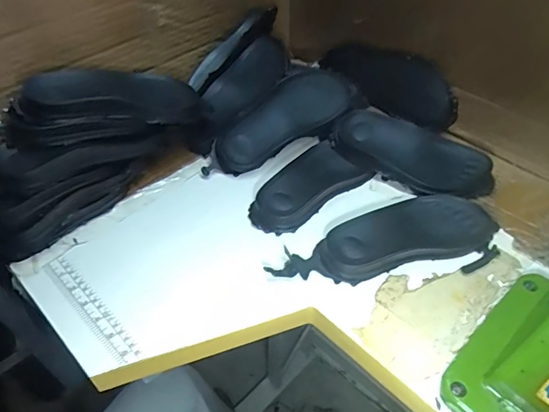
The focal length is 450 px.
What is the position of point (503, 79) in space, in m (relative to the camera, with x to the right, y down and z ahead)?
(0.302, -0.166, 0.596)

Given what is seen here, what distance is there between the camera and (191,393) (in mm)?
644

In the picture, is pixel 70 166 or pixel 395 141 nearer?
pixel 70 166

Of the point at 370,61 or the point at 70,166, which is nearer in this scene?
the point at 70,166

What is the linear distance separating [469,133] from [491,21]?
5.76 inches

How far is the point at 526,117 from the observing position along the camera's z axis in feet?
1.962

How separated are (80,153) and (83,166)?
0.053ft

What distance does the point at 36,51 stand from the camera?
54.6cm

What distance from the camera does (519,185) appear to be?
0.593m

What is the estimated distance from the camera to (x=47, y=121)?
50.8 cm

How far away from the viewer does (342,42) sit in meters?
0.693

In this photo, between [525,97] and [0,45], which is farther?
[525,97]

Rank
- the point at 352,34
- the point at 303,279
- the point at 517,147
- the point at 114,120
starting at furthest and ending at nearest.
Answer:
the point at 352,34
the point at 517,147
the point at 114,120
the point at 303,279

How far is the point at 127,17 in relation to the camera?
0.600m

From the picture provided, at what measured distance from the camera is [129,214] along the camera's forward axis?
566 millimetres

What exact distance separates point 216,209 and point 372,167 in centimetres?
21.6

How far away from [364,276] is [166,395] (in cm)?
32.3

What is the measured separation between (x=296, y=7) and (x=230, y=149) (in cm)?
27.8

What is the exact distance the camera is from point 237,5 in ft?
2.232

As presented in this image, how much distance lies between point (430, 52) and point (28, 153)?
52.6 cm

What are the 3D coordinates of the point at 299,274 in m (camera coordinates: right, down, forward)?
(0.028, 0.075, 0.491)

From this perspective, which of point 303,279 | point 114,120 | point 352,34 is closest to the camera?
point 303,279

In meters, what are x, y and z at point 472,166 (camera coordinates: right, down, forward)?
(0.258, -0.051, 0.588)
